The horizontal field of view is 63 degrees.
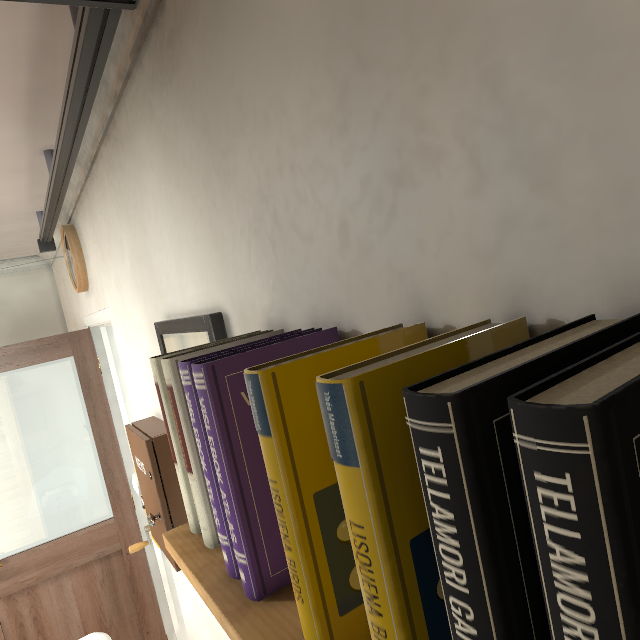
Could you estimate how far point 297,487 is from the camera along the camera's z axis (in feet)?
1.23

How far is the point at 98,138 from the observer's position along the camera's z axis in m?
1.40

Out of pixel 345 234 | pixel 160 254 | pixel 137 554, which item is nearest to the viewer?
pixel 345 234

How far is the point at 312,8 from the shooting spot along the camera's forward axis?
1.634ft

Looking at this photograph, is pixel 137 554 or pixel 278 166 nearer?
pixel 278 166

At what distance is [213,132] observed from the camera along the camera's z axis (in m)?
0.76

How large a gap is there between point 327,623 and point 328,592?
0.072 ft

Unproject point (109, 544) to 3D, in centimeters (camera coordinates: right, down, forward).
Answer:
(-106.8, 113.9, 264.7)

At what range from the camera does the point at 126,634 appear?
2.69 meters

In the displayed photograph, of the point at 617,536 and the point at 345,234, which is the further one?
the point at 345,234

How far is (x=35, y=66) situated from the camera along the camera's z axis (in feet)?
3.61

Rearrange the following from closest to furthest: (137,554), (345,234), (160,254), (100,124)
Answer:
(345,234)
(160,254)
(100,124)
(137,554)

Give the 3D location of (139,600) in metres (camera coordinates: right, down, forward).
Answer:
(-0.936, 1.454, 2.706)

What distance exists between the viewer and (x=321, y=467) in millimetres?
385

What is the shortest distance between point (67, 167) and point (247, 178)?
3.056ft

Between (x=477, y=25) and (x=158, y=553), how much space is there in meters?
3.00

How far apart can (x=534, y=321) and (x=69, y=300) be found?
3228mm

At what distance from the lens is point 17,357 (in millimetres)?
2483

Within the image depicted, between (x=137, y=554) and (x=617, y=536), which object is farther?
(x=137, y=554)

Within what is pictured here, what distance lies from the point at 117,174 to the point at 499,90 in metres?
1.20

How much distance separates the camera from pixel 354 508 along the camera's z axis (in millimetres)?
287

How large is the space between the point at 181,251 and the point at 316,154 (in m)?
0.55

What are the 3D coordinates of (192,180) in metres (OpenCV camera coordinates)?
(-0.215, -0.235, 0.880)
